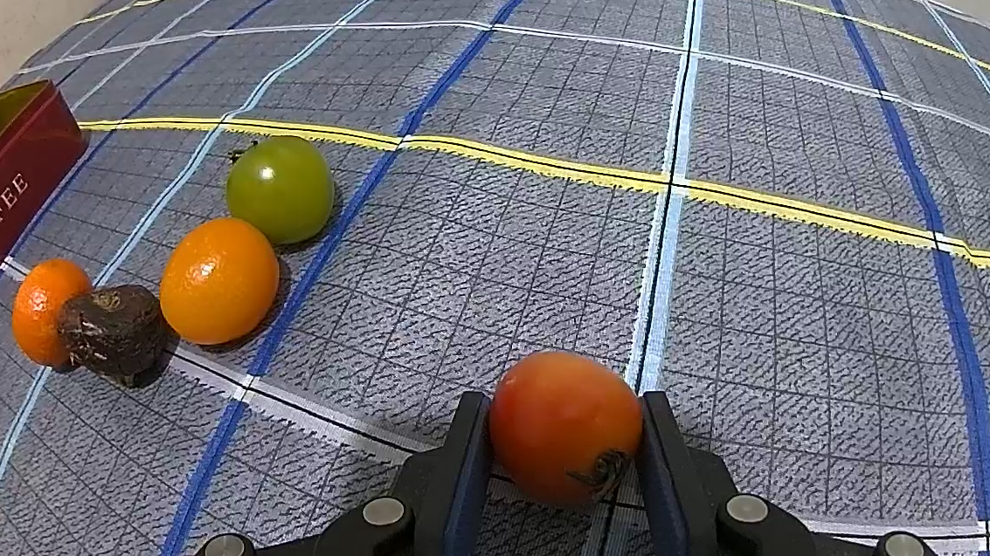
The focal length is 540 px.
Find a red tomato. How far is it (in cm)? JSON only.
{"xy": [565, 426], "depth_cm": 9.9}
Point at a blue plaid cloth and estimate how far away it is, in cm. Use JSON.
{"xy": [784, 247], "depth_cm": 16.4}
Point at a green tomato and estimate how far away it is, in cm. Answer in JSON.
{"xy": [279, 188], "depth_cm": 14.6}
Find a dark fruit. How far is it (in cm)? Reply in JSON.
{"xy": [111, 332], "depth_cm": 11.3}
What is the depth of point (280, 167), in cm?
14.7
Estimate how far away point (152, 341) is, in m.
0.126
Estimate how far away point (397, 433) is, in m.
0.125
